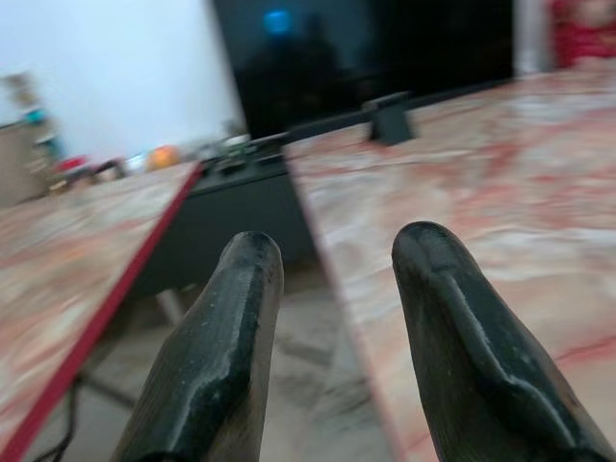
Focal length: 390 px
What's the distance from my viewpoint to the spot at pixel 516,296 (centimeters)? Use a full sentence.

The spot at pixel 516,296 lies at roughly 27.2 cm from the camera.

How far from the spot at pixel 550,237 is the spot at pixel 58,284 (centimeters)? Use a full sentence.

A string stretched from the spot at pixel 58,284 to the spot at pixel 550,237 would measure 52.4 cm.

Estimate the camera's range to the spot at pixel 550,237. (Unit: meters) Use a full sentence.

The distance from the camera to the spot at pixel 550,237 is 0.325 m.

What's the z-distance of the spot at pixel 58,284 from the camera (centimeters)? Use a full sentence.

Relative to the camera, the spot at pixel 58,284 sits at a depth of 46.4 cm.

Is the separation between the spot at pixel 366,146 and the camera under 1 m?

Yes.

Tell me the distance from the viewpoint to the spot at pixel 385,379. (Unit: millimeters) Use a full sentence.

The camera is separated from the spot at pixel 385,379 by 233 mm.

